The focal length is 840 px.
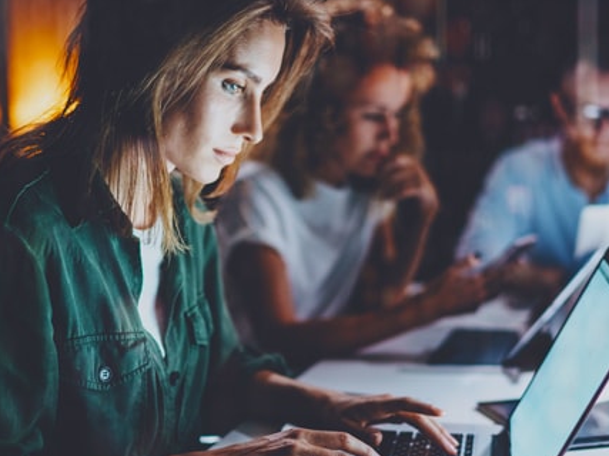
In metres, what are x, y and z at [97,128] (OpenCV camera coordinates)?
(-0.27, -0.13, 1.08)

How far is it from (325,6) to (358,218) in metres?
0.99

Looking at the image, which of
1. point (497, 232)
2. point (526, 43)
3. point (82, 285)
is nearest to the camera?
point (82, 285)

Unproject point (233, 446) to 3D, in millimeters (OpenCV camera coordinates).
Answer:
(-83, 255, 979)

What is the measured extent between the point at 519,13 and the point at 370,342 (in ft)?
9.26

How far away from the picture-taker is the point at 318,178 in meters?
2.17

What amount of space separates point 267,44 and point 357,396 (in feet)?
1.74

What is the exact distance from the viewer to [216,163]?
1.16 meters

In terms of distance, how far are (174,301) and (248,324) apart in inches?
25.0

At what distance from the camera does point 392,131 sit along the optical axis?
2214mm

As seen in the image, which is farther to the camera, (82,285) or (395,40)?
(395,40)

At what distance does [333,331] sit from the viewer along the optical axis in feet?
5.78

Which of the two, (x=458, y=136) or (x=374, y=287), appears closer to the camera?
(x=374, y=287)

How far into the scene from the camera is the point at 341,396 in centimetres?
126

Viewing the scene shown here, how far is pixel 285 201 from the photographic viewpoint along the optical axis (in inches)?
81.8

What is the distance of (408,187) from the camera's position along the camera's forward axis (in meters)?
2.25

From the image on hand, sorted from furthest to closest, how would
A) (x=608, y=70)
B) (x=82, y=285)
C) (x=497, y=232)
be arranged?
(x=608, y=70), (x=497, y=232), (x=82, y=285)

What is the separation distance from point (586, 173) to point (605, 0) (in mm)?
1431

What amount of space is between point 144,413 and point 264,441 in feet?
0.84

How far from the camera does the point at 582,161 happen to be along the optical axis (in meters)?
3.09

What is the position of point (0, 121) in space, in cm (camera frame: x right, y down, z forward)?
(-118, -41, 324)

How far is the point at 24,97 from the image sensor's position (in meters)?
3.40

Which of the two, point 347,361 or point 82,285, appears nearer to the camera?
point 82,285
